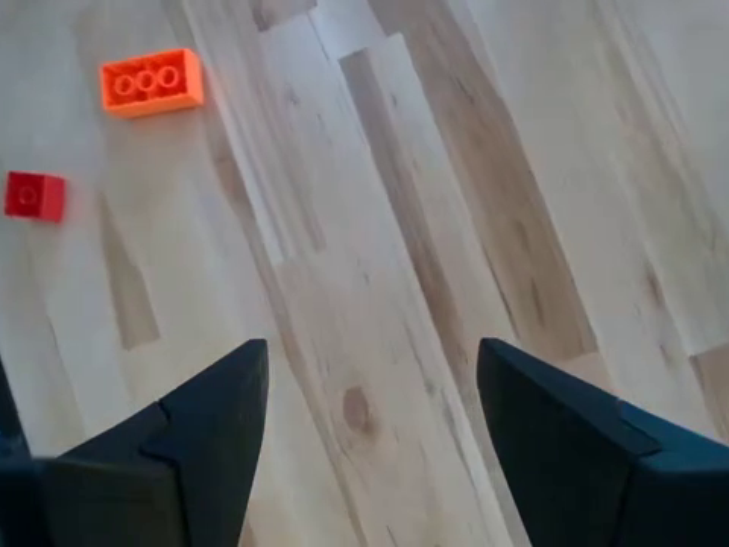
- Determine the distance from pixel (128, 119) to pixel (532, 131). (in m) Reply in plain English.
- It's about 0.275 m.
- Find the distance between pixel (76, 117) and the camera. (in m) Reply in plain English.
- It's 0.348 m away.
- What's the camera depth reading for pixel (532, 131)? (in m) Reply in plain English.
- Its depth is about 0.310 m.
